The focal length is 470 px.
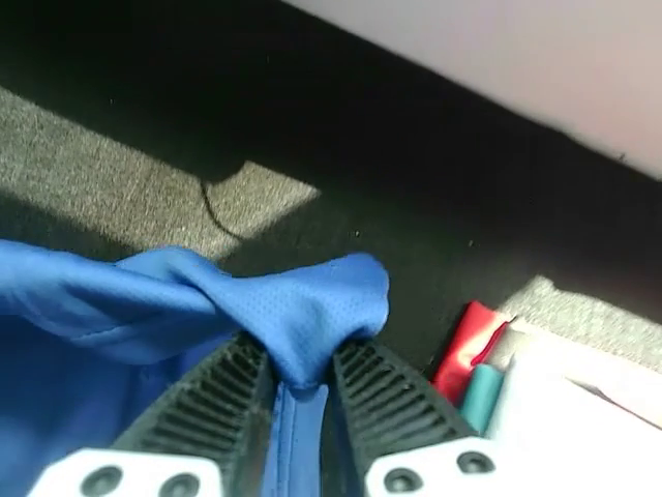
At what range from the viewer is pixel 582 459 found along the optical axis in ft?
0.664

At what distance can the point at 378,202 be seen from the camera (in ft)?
0.981

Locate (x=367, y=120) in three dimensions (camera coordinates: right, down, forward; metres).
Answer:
(0.028, -0.080, 0.314)

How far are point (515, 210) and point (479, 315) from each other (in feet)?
0.262

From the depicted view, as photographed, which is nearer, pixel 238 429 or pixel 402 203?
pixel 238 429

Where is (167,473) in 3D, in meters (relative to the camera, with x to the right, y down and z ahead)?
(-0.024, 0.036, 0.072)

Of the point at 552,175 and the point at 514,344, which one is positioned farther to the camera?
the point at 552,175

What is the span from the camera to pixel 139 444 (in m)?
0.081

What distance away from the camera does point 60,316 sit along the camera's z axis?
0.408ft

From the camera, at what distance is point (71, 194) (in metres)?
0.272

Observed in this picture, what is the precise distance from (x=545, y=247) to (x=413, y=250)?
0.090 metres

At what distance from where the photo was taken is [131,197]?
277 mm

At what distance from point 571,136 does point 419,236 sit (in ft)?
0.468

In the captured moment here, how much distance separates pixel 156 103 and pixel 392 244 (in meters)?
0.172

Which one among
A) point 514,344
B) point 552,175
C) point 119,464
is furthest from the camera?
point 552,175

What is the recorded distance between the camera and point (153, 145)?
287 mm

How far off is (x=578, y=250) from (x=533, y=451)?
0.158m

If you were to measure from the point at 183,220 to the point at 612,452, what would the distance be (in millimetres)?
245

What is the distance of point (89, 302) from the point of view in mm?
123

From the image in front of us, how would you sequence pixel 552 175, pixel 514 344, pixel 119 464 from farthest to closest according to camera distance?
1. pixel 552 175
2. pixel 514 344
3. pixel 119 464

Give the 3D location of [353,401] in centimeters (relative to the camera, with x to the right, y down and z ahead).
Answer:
(0.5, 3.2, 9.4)

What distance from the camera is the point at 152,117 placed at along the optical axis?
11.49 inches
